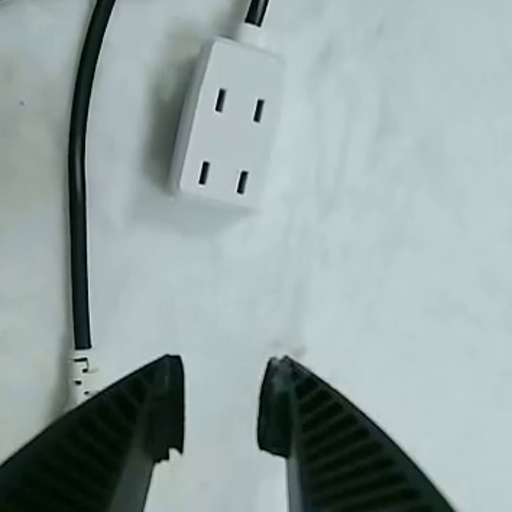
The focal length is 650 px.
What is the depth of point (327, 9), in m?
0.213
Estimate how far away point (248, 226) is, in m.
0.218
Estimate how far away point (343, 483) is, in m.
0.097
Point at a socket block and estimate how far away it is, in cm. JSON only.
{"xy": [223, 122], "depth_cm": 19.2}
